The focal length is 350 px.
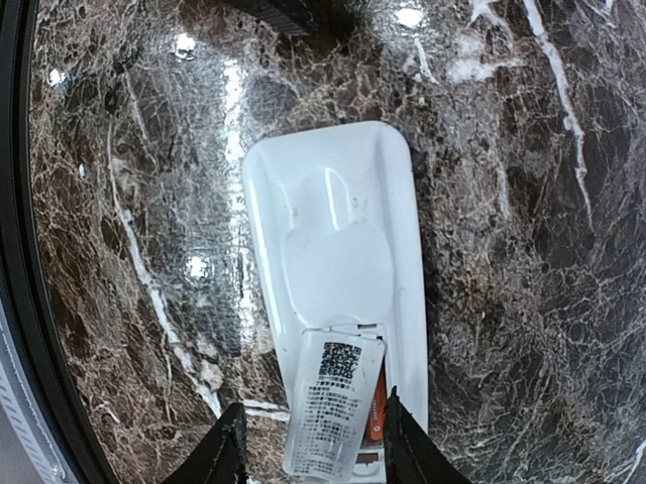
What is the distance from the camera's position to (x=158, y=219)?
0.399 feet

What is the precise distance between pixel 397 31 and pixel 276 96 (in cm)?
4.5

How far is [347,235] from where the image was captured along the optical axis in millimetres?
91

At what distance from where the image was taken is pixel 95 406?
15.6 cm

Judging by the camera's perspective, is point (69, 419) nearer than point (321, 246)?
No

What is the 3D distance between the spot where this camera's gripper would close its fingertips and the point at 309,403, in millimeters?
5

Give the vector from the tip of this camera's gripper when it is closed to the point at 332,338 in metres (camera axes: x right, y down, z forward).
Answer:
(0.005, -0.025, 0.002)

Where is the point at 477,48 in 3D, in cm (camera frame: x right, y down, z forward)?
(5.3, -6.2, 9.1)

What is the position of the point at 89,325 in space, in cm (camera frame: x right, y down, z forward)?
(-10.9, 4.0, 14.1)

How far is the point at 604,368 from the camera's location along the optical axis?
0.344 ft

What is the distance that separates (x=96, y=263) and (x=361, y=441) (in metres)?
0.130

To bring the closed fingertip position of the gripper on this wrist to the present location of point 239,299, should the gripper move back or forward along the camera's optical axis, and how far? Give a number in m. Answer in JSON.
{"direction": "forward", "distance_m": 0.029}

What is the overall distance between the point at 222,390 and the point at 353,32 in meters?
0.145

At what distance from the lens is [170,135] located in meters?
0.114

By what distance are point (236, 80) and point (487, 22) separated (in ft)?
0.284

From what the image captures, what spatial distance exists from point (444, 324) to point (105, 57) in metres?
0.168

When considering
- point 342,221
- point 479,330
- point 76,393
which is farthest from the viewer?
point 76,393

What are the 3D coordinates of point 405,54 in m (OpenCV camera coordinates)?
(0.029, -0.059, 0.095)

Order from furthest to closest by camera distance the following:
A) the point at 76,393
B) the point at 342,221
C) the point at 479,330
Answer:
the point at 76,393 → the point at 479,330 → the point at 342,221

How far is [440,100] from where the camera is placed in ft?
0.318

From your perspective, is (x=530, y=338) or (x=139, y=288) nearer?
(x=530, y=338)

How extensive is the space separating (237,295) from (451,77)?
105 millimetres

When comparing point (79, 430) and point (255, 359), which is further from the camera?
point (79, 430)

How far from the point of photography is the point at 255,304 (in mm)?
122

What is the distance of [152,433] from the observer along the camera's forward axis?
0.496 ft

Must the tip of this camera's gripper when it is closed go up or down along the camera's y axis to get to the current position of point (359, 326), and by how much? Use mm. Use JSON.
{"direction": "up", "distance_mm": 29}

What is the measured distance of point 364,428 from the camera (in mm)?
96
